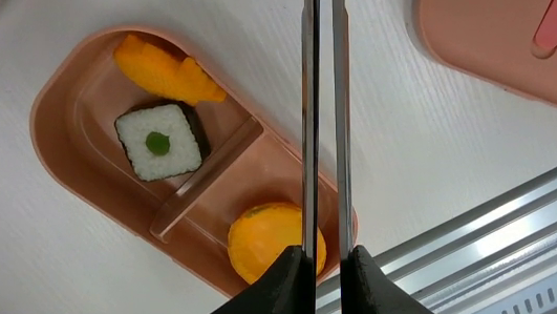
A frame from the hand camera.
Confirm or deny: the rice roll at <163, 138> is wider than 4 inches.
No
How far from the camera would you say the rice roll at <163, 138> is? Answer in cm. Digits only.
23.2
